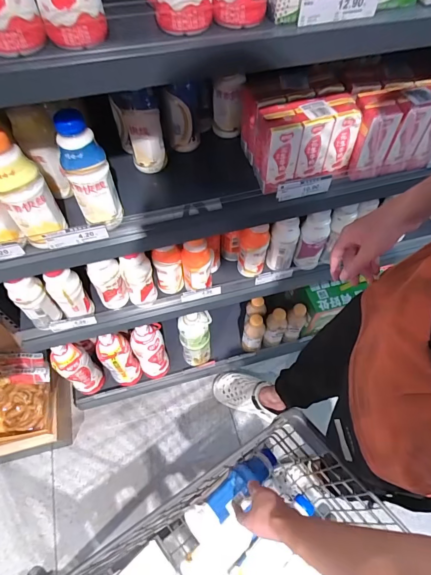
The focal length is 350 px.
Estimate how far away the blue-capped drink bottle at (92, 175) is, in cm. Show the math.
Endpoints: (63, 108), (111, 228)
Physical size ≈ 20.1 cm
Size in pixels = √((111 - 63)² + (228 - 108)²) = 129 px
Distance from the camera = focal length · physical size / size in pixels = 350 · 20.1 / 129 = 54.5 cm
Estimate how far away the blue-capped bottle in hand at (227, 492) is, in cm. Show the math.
Endpoints: (190, 532), (271, 451)
Physical size ≈ 21.4 cm
Size in pixels = √((271 - 190)² + (532 - 451)²) = 115 px
Distance from the camera = focal length · physical size / size in pixels = 350 · 21.4 / 115 = 65.1 cm
